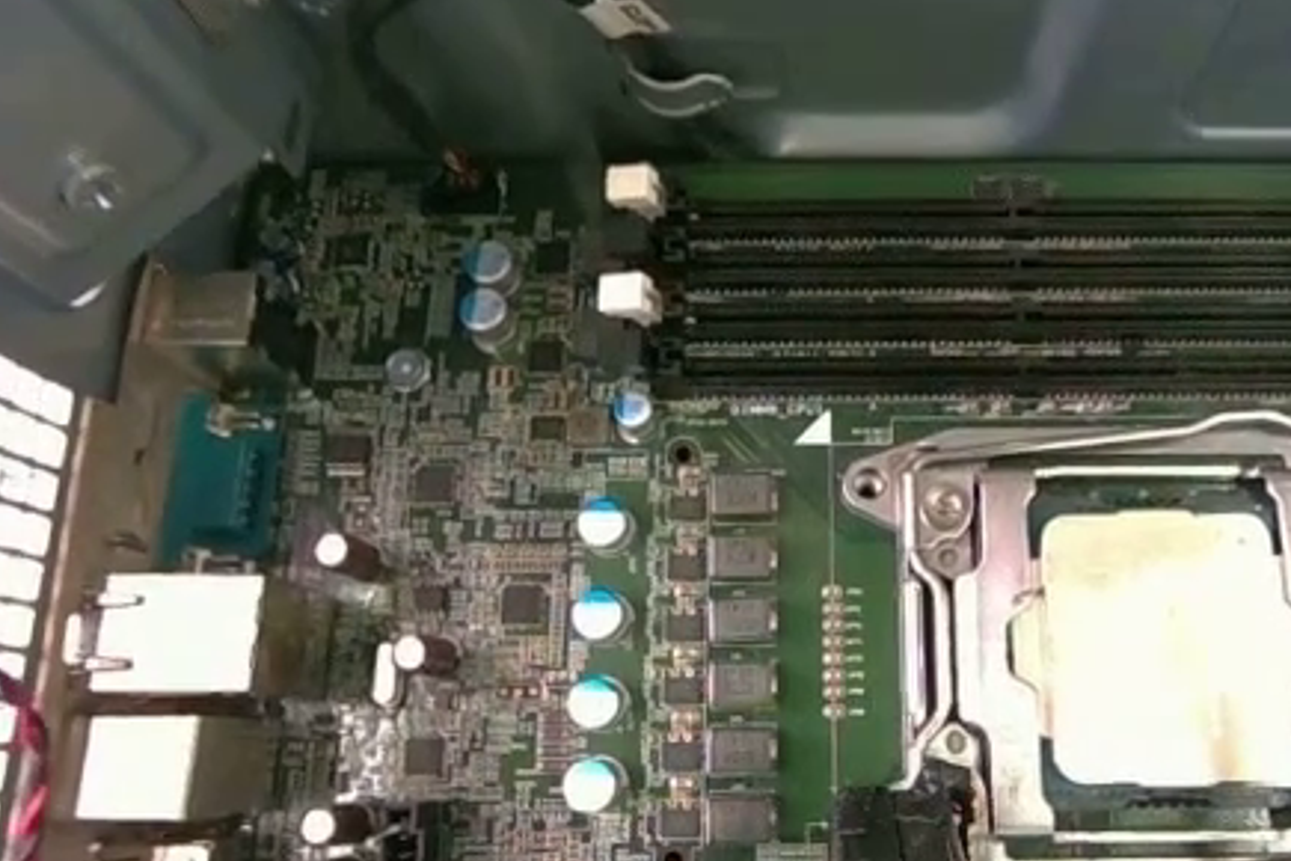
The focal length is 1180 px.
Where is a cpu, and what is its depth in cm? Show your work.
Pixel: (1164, 645)
Endpoints: (1161, 509), (1161, 788)
Apparent size = 788 - 509 = 279 px
Physical size ~ 4.4 cm
Distance = focal length * physical size / apparent size = 1180 * 4.4 / 279 = 18.6 cm
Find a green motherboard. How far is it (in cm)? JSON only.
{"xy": [473, 538], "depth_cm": 20.2}
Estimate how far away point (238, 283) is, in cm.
18.8
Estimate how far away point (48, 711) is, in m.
0.161
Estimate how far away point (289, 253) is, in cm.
21.6
